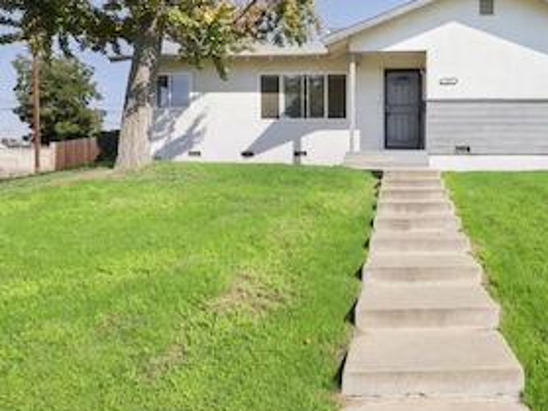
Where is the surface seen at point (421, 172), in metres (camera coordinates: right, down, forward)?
(2.93, -0.65, 9.08)

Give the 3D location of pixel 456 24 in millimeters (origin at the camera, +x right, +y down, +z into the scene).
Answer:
(4715, -4632, 11624)

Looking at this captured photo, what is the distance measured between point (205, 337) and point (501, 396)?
89.9 inches

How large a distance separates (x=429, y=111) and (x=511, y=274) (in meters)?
8.13

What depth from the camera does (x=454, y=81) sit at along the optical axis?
458 inches

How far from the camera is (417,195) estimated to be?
7390 mm

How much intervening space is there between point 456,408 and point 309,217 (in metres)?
3.95

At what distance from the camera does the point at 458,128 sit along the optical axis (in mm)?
11634

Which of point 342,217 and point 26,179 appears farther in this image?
point 26,179

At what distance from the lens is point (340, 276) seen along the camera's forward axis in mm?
4851

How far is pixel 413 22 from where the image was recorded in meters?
11.9

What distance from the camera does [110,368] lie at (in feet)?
12.6

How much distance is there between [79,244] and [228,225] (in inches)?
66.2

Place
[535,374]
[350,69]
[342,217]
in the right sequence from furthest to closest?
[350,69] > [342,217] > [535,374]

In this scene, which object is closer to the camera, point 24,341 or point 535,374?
point 535,374

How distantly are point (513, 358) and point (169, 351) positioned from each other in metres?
2.55

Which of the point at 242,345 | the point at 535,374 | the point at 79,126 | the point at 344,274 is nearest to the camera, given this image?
the point at 535,374

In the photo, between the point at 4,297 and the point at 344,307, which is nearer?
the point at 344,307

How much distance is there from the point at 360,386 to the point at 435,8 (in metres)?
11.2

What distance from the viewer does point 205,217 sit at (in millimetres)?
7052

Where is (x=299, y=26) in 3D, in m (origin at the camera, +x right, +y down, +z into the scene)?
(0.70, -4.12, 11.23)

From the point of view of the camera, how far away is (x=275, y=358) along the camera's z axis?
3687 millimetres

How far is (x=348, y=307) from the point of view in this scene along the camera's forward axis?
4236 mm
